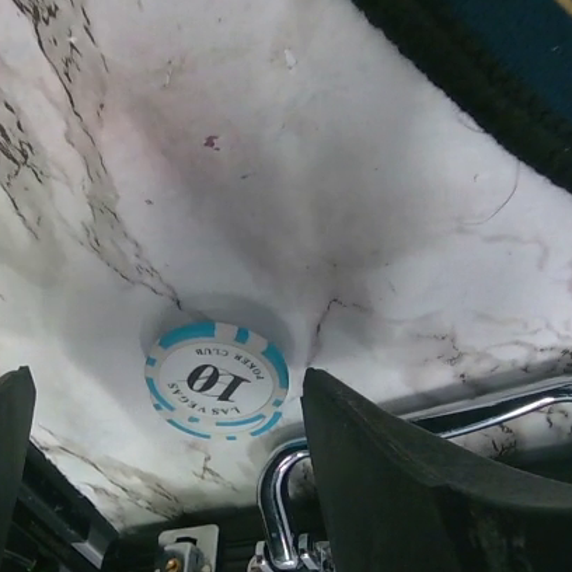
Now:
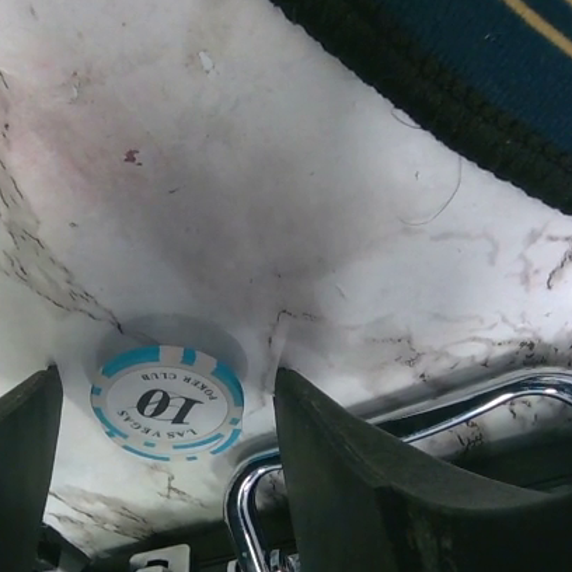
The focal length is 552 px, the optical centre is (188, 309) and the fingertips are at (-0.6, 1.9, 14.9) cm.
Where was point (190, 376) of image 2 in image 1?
[241, 354]
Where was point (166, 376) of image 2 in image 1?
[218, 352]
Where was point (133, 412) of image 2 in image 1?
[183, 386]
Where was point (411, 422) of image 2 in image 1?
[447, 421]
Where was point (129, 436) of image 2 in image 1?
[176, 409]
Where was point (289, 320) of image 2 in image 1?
[339, 309]
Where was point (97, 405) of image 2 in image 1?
[150, 376]
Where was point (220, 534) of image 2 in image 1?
[249, 518]
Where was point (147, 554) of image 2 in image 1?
[176, 531]
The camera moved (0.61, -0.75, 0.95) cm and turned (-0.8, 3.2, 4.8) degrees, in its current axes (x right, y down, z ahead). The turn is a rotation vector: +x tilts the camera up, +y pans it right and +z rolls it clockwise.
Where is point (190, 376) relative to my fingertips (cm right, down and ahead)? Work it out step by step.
Same point in image 1: (241, 354)
Lens distortion: small
Corrected for the turn = (241, 354) rotated by (0.8, -3.2, -4.8) degrees = (213, 343)
Disparity in y = 343 − 376 = -33 px
Pixels from centre = 343 − 309 = 34 px
Depth = (focal length × move down − pixels from centre × move ahead) / disparity = (552 × (-0.75) − 34 × 0.95) / (-33) = (-414 − 32.3) / (-33) = -446.3 / (-33) = 13.5 cm
Right of the camera = (x − centre x) × depth / focal length = (190 − 188) × 13.5 / 552 = 0.0 cm
Down from the camera = (y − centre y) × depth / focal length = (376 − 309) × 13.5 / 552 = 1.6 cm
Offset = (right, down, depth) − fingertips = (0.0, 1.6, 13.5) − (-0.6, 1.9, 14.9) = (0.6, -0.3, -1.4) cm
Between the fingers? maybe
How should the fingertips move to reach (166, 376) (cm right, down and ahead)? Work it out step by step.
Same point in image 1: (218, 352)
Lens distortion: small
Corrected for the turn = (218, 352) rotated by (0.8, -3.2, -4.8) degrees = (190, 343)
Disparity in y = 343 − 376 = -33 px
Pixels from centre = 343 − 309 = 34 px
Depth = (focal length × move down − pixels from centre × move ahead) / disparity = (552 × (-0.75) − 34 × 0.95) / (-33) = (-414 − 32.3) / (-33) = -446.3 / (-33) = 13.5 cm
Right of the camera = (x − centre x) × depth / focal length = (166 − 188) × 13.5 / 552 = -0.5 cm
Down from the camera = (y − centre y) × depth / focal length = (376 − 309) × 13.5 / 552 = 1.6 cm
Offset = (right, down, depth) − fingertips = (-0.5, 1.6, 13.5) − (-0.6, 1.9, 14.9) = (0.1, -0.3, -1.4) cm
Between the fingers? maybe
